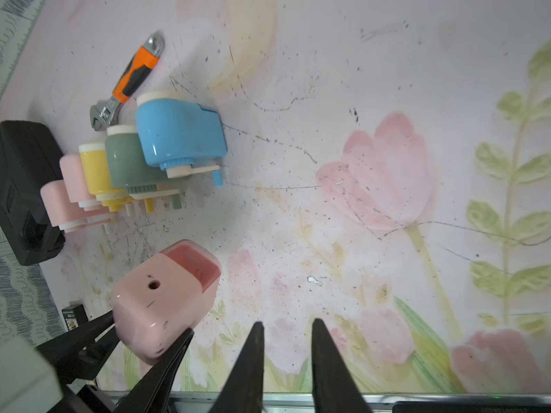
[INFO] the pencil sharpener at (158, 304) distance (gripper tips): 5 inches
[INFO] tool tip to the darker pink tray at (196, 266): 6 inches
